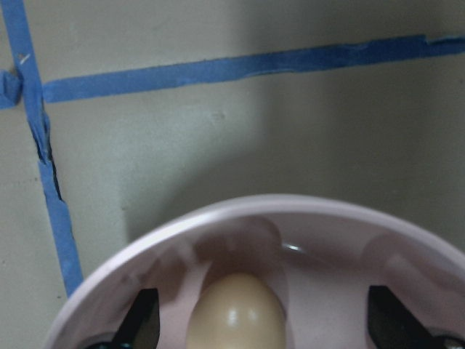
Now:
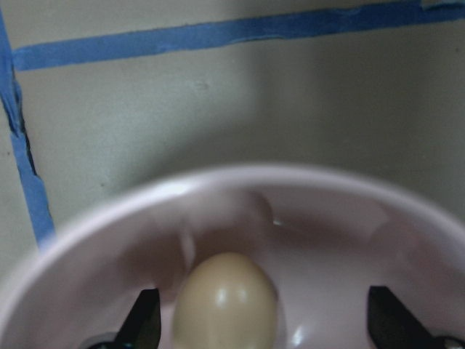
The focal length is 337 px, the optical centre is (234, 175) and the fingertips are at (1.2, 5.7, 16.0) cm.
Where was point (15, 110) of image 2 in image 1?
[43, 139]
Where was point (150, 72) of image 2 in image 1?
[170, 103]
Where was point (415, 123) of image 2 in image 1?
[422, 150]
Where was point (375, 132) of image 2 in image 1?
[383, 159]
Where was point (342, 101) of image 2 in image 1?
[351, 129]
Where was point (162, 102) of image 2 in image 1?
[181, 132]
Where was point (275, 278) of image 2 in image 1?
[283, 297]
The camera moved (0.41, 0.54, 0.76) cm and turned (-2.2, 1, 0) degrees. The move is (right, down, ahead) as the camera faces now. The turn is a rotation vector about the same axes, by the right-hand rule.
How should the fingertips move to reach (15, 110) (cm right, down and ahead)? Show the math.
In image 1: (43, 139)
Lens distortion: small
With the camera's turn undone = (43, 139) rotated by (2.2, -1, 0) degrees = (34, 125)
Shift in x = 34 − 15 = 19 px
Pixels from centre = 34 − 234 = -200 px
Depth = (focal length × move right − pixels from centre × move ahead) ÷ shift = (337 × 0.41 − (-200) × 0.76) ÷ 19 = (138.17 − (-152)) ÷ 19 = 290.17 ÷ 19 = 15.3 cm
Right of the camera = (x − centre x) × depth ÷ focal length = (15 − 234) × 15.3 ÷ 337 = -9.9 cm
Down from the camera = (y − centre y) × depth ÷ focal length = (110 − 175) × 15.3 ÷ 337 = -3.0 cm
Offset = (right, down, depth) − fingertips = (-9.9, -3.0, 15.3) − (1.2, 5.7, 16.0) = (-11.1, -8.7, -0.7) cm
Between the fingers? no
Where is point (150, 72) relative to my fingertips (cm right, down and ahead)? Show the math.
In image 1: (170, 103)
Lens distortion: small
With the camera's turn undone = (170, 103) rotated by (2.2, -1, 0) degrees = (163, 89)
Shift in y = 89 − 72 = 17 px
Pixels from centre = 89 − 175 = -86 px
Depth = (focal length × move down − pixels from centre × move ahead) ÷ shift = (337 × 0.54 − (-86) × 0.76) ÷ 17 = (181.98 − (-65.36)) ÷ 17 = 247.34 ÷ 17 = 14.5 cm
Right of the camera = (x − centre x) × depth ÷ focal length = (150 − 234) × 14.5 ÷ 337 = -3.6 cm
Down from the camera = (y − centre y) × depth ÷ focal length = (72 − 175) × 14.5 ÷ 337 = -4.4 cm
Offset = (right, down, depth) − fingertips = (-3.6, -4.4, 14.5) − (1.2, 5.7, 16.0) = (-4.8, -10.1, -1.5) cm
Between the fingers? no
